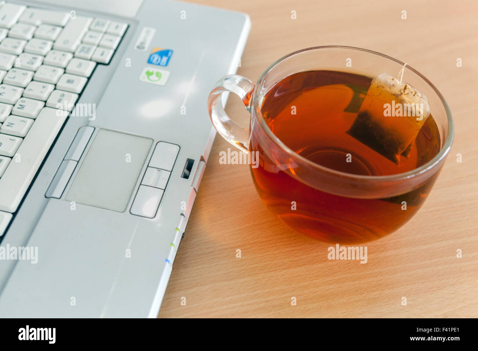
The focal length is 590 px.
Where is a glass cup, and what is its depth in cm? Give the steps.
Pixel: (318, 183)
Opposite edges: (215, 86), (418, 208)
Size in the image = sqrt((418 - 215)^2 + (208 - 86)^2) = 237 px
Actual size: about 11.1 cm
Depth = focal length * actual size / size in the image = 590 * 11.1 / 237 = 27.6 cm
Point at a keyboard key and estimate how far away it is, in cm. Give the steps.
Pixel: (44, 17)
Opposite edges: (21, 15), (68, 18)
Size in the image = sqrt((68 - 21)^2 + (18 - 15)^2) = 47 px
Actual size: about 3.0 cm
Depth = focal length * actual size / size in the image = 590 * 3.0 / 47 = 37.7 cm
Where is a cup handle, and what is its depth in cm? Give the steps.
Pixel: (221, 115)
Opposite edges: (229, 74), (232, 144)
Size in the image = sqrt((232 - 229)^2 + (144 - 74)^2) = 70 px
Actual size: about 3.6 cm
Depth = focal length * actual size / size in the image = 590 * 3.6 / 70 = 30.3 cm
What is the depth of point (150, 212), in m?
0.299
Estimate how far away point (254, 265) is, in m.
0.304
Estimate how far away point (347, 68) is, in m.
0.314
